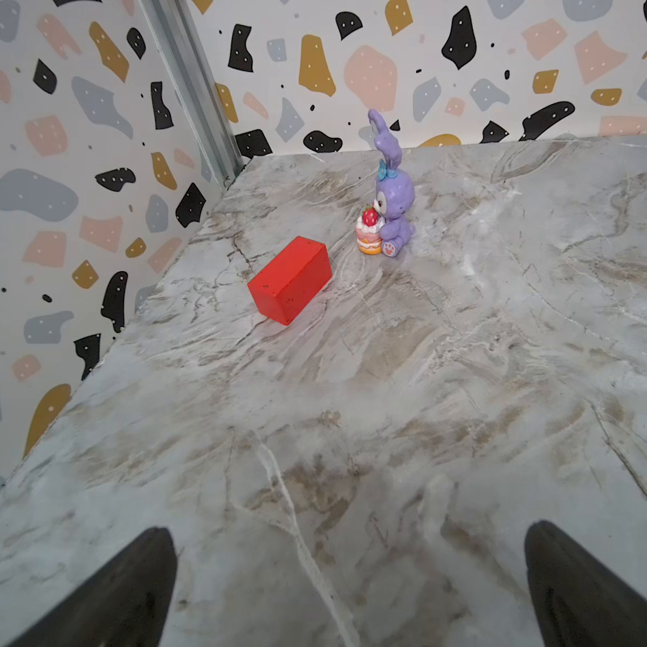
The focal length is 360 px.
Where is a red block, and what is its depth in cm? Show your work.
Location: (295, 275)
Edges: (260, 312), (325, 246)
Apparent span = sqrt((325 - 260)**2 + (312 - 246)**2) = 93 px
Real span ~ 6.4 cm
Distance from the camera = focal length * real span / apparent span = 360 * 6.4 / 93 = 24.8 cm
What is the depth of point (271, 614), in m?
0.154
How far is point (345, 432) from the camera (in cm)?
19.9
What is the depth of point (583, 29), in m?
0.313
